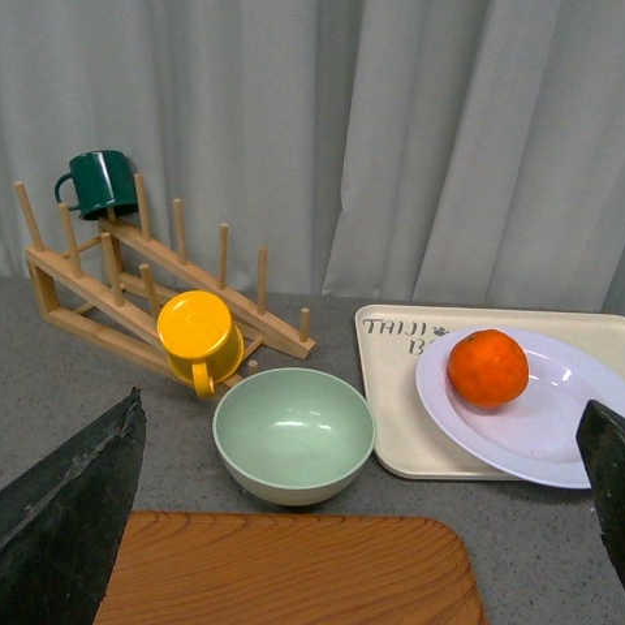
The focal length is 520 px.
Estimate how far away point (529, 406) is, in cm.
55.4
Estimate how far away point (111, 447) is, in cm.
8.3
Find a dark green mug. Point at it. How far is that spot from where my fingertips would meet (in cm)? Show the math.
Where the fingertips would meet: pixel (362, 414), depth ≈ 10.2 cm
Dark green mug: pixel (103, 182), depth ≈ 62.1 cm
Forward = object depth - fingertip depth = 62.1 - 10.2 = 51.9 cm
Right of the fingertips ≈ -25.7 cm
Down from the fingertips ≈ -18.3 cm
Straight-line distance = √(forward² + right² + down²) = √(51.9² + (-25.7)² + (-18.3)²) = 60.7 cm
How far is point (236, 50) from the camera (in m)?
0.566
